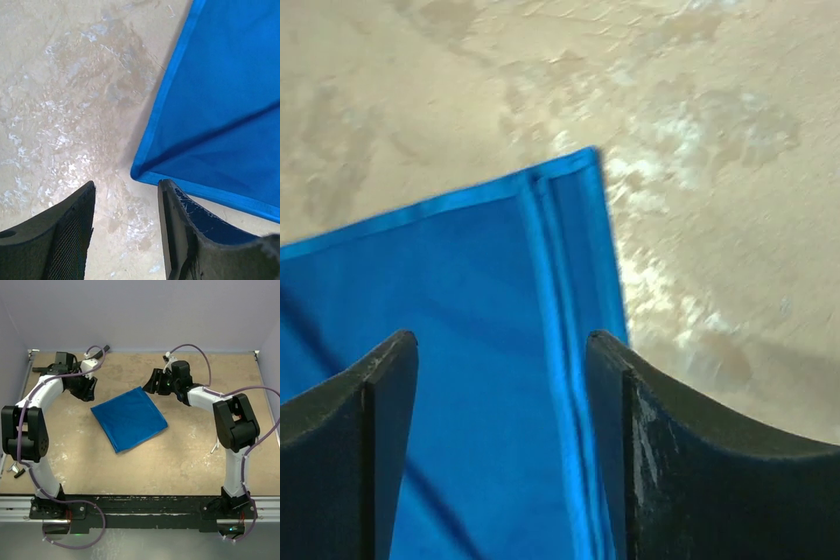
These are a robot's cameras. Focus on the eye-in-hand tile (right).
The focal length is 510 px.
Would the hand remain short of the cloth at column 498, row 344 following a 10 cm forward move along its axis? Answer in JSON.
Answer: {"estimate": false}
How far left/right must the TCP travel to sit in line with the cloth at column 498, row 344 in cm? Answer in JSON. Count right as positive.
Answer: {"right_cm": -0.2}
